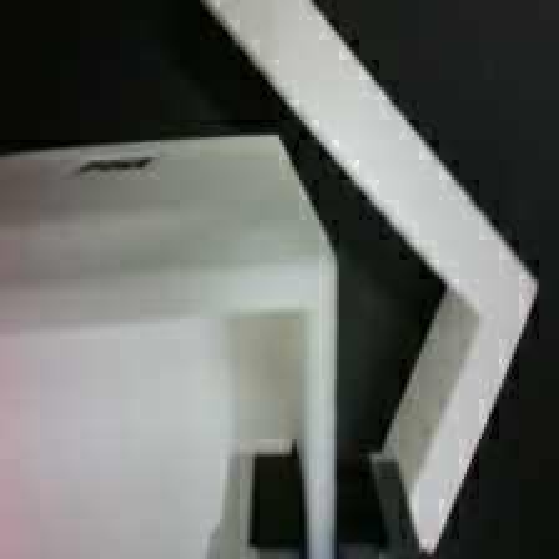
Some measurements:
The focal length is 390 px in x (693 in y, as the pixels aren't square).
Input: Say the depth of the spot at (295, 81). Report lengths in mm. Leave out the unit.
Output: 148
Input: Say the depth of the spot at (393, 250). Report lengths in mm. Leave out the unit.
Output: 196
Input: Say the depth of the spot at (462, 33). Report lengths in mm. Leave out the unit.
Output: 185
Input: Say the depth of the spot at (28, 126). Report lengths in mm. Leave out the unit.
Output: 166
